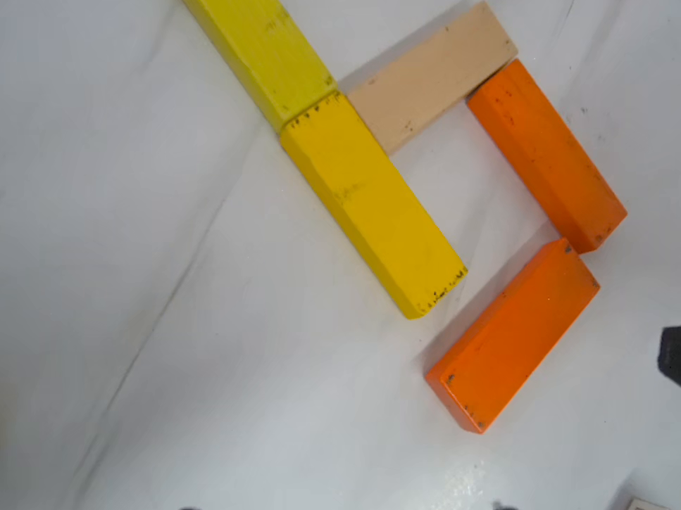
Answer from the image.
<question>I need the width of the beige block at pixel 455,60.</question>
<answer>About 1.1 inches</answer>
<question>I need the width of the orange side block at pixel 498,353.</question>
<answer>About 1.2 inches</answer>
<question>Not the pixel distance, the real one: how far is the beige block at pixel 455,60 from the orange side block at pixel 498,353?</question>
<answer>About 4.8 inches</answer>
